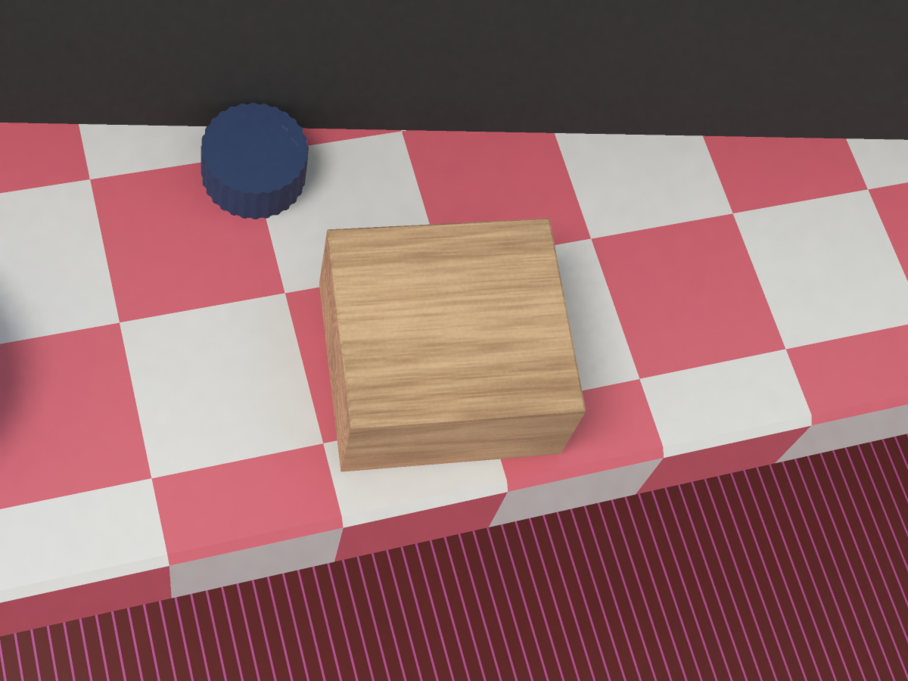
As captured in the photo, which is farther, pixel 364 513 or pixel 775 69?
pixel 775 69

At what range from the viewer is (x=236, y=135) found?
0.36 m

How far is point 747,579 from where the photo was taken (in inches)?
48.61

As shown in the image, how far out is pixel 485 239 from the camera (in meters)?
0.34

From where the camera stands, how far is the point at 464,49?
0.35 m

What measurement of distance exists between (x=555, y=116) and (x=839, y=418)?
0.10 m

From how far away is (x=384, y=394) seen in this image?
0.32 meters

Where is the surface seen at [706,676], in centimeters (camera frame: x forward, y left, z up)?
(119.5, -19.9, -26.6)

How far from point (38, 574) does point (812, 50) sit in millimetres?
215

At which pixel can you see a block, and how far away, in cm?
(448, 343), 32.6 cm

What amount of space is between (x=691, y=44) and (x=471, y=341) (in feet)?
0.30

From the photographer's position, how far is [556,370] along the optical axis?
0.33m

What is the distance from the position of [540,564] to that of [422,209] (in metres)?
0.87

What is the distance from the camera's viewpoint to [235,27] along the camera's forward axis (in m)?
0.34

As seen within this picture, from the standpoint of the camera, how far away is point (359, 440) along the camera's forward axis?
32.2 cm

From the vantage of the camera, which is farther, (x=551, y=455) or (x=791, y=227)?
(x=791, y=227)

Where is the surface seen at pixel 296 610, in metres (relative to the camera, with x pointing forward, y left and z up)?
(1.169, 0.122, -0.209)
